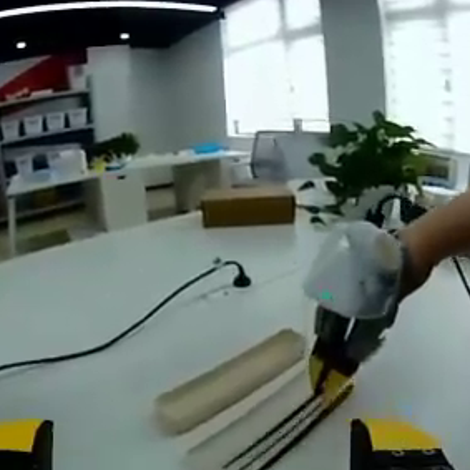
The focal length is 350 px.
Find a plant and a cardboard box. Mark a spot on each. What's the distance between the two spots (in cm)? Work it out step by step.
Plant: pixel (376, 158), depth ≈ 101.3 cm
Cardboard box: pixel (235, 205), depth ≈ 109.3 cm
Difference across the image ≈ 48.3 cm
Depth difference = 109.3 - 101.3 = 8.0 cm
Straight-line distance = √(difference across the image² + depth difference²) = √(48.3² + 8.0²) = 49.0 cm
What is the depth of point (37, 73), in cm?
455.8
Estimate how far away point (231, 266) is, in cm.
82.3
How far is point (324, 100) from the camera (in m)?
2.99
